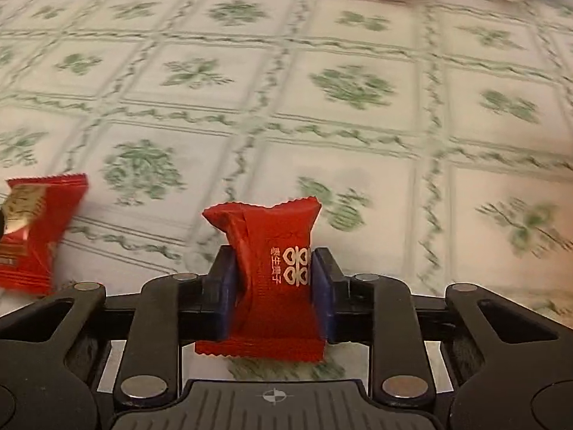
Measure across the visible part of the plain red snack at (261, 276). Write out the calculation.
Real size ≈ 4.8 cm
Edges: (259, 358), (264, 206)
Apparent size = √((264 - 259)² + (358 - 206)²) = 152 px
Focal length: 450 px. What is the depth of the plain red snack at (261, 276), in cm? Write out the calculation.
Depth = focal length × real size / apparent size = 450 × 4.8 / 152 = 14.2 cm
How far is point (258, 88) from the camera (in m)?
0.272
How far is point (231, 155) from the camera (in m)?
0.235
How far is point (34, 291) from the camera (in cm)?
16.4
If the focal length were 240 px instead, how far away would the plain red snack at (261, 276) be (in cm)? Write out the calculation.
Depth = focal length × real size / apparent size = 240 × 4.8 / 152 = 7.6 cm
